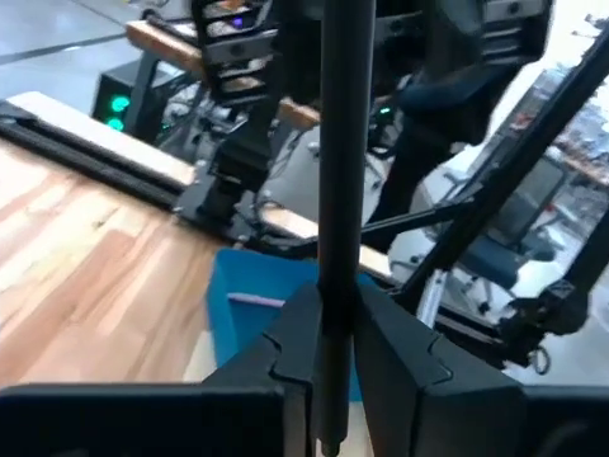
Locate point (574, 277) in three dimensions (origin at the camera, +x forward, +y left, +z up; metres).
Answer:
(0.672, -0.446, -0.081)

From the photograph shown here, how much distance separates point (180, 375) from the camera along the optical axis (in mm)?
436

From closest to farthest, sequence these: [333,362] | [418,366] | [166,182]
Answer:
[418,366] < [333,362] < [166,182]

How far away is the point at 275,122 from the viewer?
626 mm

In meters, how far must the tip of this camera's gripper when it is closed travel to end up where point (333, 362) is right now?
0.015

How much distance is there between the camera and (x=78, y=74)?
2783 mm

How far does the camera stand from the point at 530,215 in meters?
2.613

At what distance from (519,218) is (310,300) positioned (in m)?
2.918

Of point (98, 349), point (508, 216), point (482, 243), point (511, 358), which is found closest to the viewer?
point (98, 349)

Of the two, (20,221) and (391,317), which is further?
(20,221)

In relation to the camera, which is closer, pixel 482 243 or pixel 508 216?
pixel 482 243

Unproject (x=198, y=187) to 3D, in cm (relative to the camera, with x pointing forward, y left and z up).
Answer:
(70.8, 18.2, 7.1)

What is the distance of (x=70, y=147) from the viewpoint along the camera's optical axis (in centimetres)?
66.0

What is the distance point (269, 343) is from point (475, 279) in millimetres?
2893

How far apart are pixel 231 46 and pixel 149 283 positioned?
38.4 cm

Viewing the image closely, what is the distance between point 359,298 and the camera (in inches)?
3.80

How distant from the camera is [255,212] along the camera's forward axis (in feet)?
2.275

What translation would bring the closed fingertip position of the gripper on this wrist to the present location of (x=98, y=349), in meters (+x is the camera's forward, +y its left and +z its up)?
(0.306, 0.221, -0.103)

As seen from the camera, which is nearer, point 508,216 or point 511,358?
point 511,358

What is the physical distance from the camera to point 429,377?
2.46 inches

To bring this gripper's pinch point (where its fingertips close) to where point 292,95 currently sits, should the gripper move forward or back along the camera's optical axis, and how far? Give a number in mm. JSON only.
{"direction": "forward", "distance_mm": 107}

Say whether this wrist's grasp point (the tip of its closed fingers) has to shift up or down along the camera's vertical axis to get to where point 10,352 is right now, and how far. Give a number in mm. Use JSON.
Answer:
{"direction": "down", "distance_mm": 93}

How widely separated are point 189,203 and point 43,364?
33.6 cm

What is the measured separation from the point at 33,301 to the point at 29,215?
0.485ft

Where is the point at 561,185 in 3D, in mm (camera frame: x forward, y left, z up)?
(2505, -1580, 262)

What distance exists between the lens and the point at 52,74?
2629 millimetres

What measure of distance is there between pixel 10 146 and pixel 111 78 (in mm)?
1452
